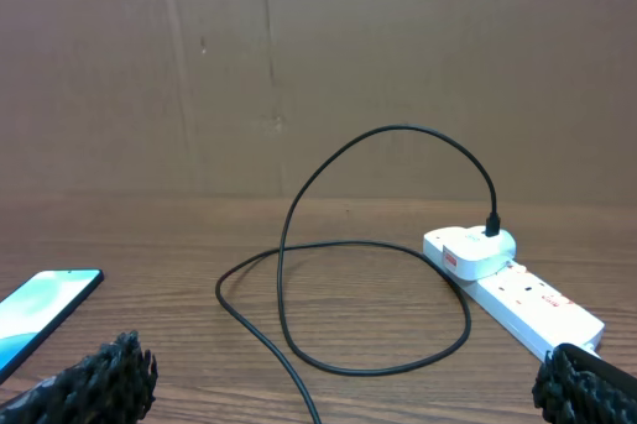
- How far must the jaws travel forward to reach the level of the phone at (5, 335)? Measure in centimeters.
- Roughly 20.6 cm
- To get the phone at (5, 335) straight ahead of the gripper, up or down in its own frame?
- Down
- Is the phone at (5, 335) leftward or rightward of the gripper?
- Left
